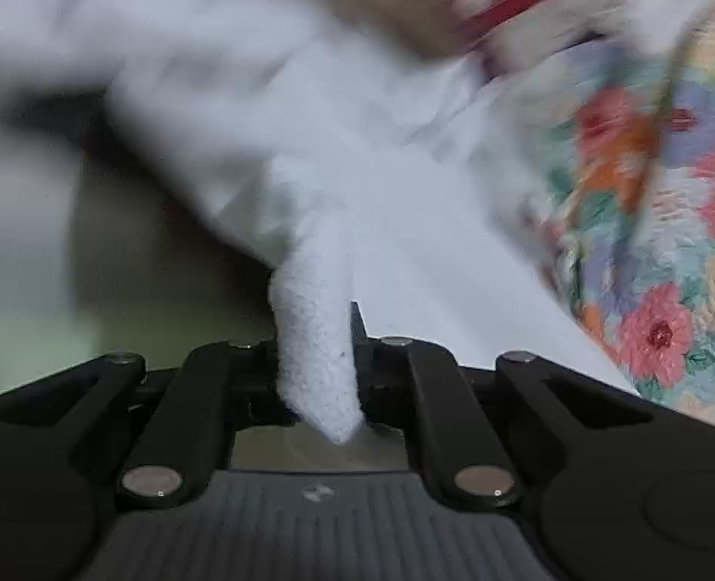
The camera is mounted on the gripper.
The scene depth at point x=139, y=225 is 32.6 centimetres.
Along the camera's viewing axis, point x=700, y=292 is 77.0 centimetres out.
When point x=417, y=30 and point x=346, y=157 are compared by camera distance, the farther is point x=417, y=30.
The distance separating point x=139, y=225 and point x=417, y=30 is roughly 54.9 centimetres.
The extra depth of point x=111, y=282 over point x=558, y=423 is 22.4 centimetres.
